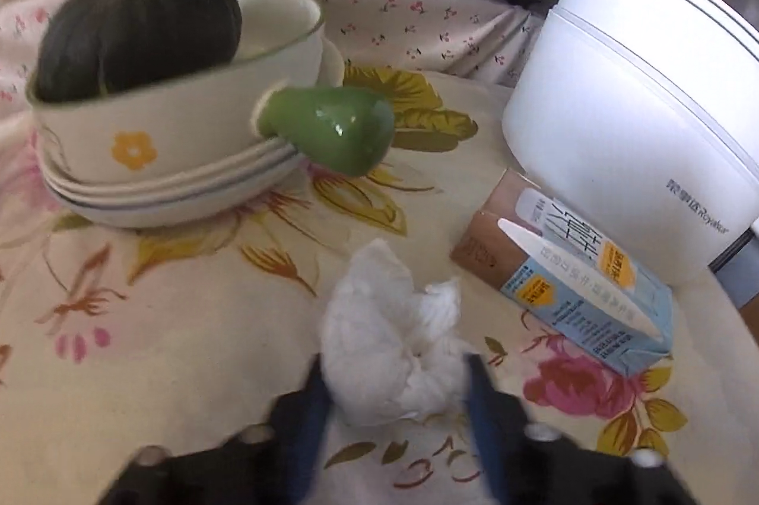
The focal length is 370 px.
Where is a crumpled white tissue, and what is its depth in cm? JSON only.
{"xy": [388, 339], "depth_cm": 10.3}
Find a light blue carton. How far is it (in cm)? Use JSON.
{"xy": [585, 280], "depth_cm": 14.3}
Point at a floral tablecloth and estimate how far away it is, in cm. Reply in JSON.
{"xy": [116, 351], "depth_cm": 10.5}
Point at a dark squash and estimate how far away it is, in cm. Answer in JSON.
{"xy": [133, 25], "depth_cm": 8.1}
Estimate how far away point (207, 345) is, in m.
0.119
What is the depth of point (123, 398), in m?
0.097
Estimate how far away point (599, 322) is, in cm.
14.9
